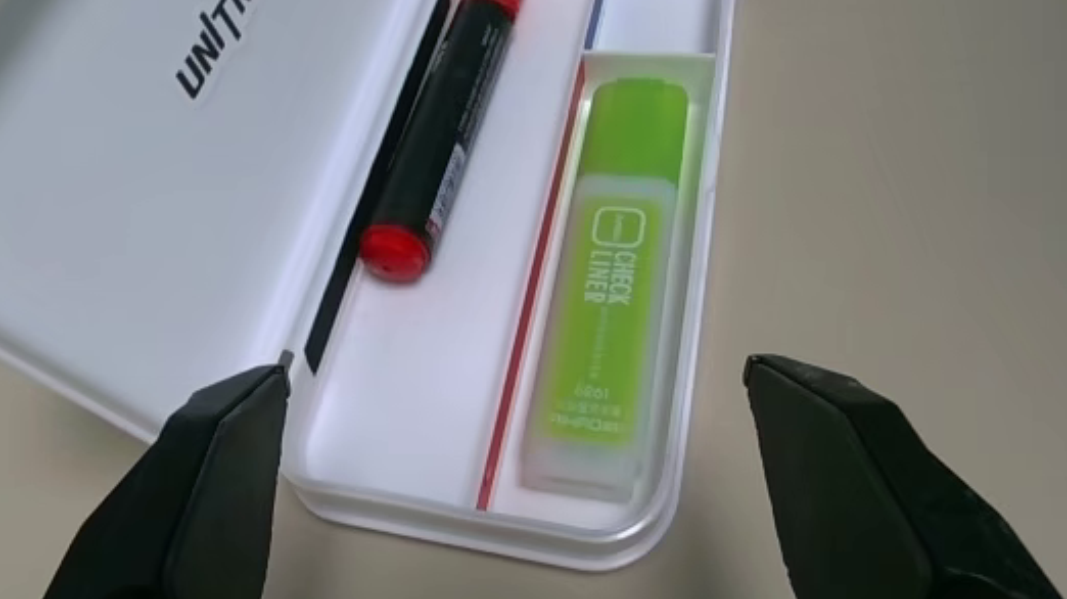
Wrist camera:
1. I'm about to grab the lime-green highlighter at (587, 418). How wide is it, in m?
Roughly 0.024 meters.
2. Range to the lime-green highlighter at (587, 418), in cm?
Roughly 16.8 centimeters.
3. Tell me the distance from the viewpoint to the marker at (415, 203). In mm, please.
About 200 millimeters.
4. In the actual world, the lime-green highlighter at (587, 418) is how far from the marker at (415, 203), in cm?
It's about 7.1 centimeters.
